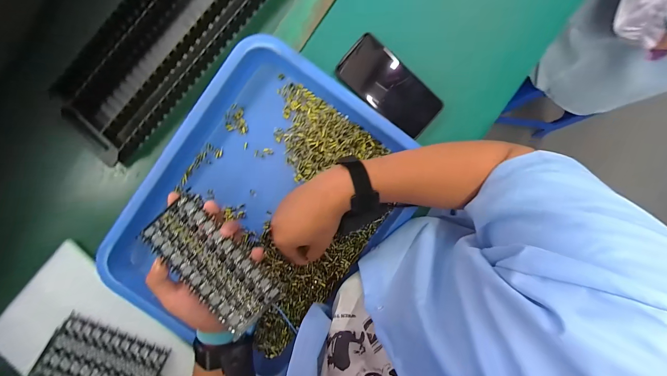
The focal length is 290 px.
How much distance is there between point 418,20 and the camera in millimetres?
423

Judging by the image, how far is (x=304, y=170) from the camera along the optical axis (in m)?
0.449

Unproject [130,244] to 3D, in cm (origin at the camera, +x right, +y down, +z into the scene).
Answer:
(-30.0, 8.4, 42.9)

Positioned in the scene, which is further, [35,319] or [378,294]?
[35,319]

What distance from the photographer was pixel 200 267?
33.4 cm

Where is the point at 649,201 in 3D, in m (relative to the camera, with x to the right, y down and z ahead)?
(1.159, 0.050, 1.066)

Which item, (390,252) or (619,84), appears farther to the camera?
(619,84)

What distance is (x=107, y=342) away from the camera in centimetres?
44.1

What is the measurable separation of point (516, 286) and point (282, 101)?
14.91 inches

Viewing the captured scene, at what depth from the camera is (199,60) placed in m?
0.431

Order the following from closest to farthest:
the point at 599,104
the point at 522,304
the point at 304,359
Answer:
the point at 522,304 < the point at 304,359 < the point at 599,104

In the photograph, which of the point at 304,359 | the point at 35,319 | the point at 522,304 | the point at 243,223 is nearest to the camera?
the point at 522,304

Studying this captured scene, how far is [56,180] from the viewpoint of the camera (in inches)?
25.59

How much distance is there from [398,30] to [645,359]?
432 millimetres

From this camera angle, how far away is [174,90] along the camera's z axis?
43.3 centimetres

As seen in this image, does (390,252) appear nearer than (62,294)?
Yes

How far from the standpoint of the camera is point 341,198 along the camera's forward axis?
339mm

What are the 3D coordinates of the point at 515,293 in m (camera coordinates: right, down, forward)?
(0.117, 0.068, 0.187)

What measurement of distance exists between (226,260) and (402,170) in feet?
0.786

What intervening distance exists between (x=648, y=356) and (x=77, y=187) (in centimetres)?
96.8

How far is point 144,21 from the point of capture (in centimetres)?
42.3

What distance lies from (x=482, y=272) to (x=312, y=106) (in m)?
0.325

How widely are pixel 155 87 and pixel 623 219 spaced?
0.556 meters
